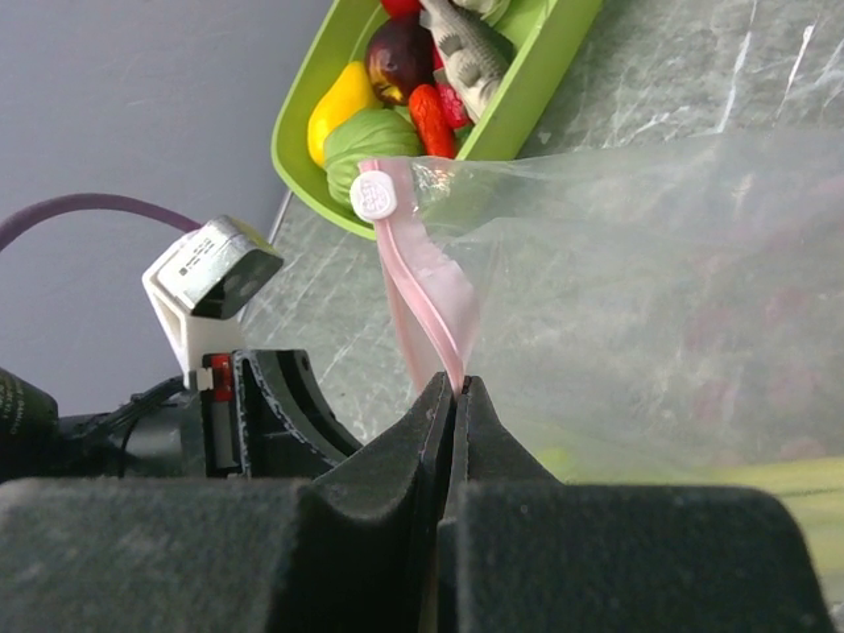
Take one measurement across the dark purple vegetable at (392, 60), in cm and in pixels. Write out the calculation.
Physical span ≈ 6.2 cm
Edge pixels: (367, 60), (431, 60)
Apparent span = 431 - 367 = 64 px
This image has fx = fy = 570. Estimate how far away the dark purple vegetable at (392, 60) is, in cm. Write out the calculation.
Depth = focal length * physical span / apparent span = 570 * 6.2 / 64 = 55.2 cm
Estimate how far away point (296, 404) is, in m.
0.257
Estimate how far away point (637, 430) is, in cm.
39.3
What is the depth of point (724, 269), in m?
0.380
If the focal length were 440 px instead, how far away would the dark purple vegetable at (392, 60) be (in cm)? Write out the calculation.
Depth = focal length * physical span / apparent span = 440 * 6.2 / 64 = 42.6 cm
